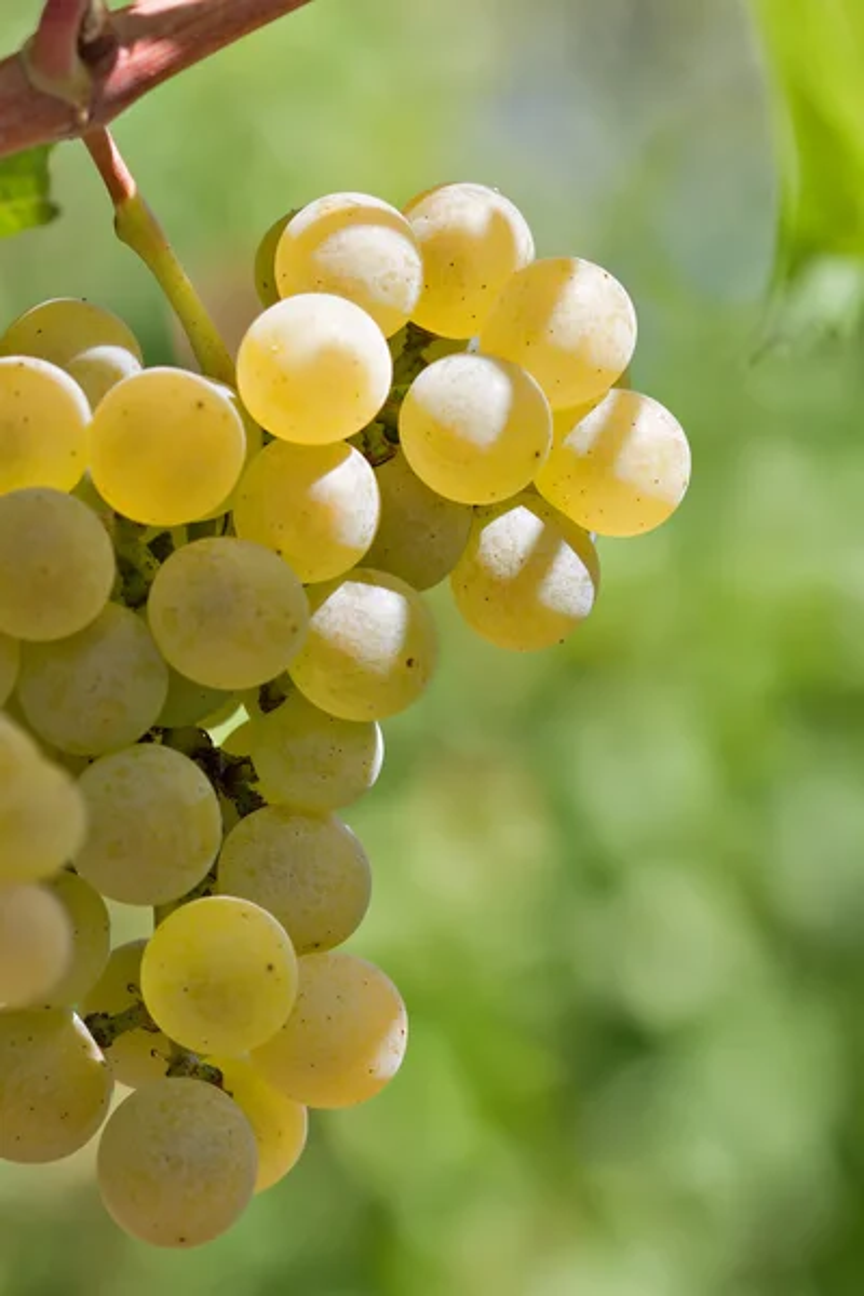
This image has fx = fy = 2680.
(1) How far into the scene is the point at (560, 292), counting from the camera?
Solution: 9.8 inches.
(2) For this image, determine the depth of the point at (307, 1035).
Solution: 9.7 inches.
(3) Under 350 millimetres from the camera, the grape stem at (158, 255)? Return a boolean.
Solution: True
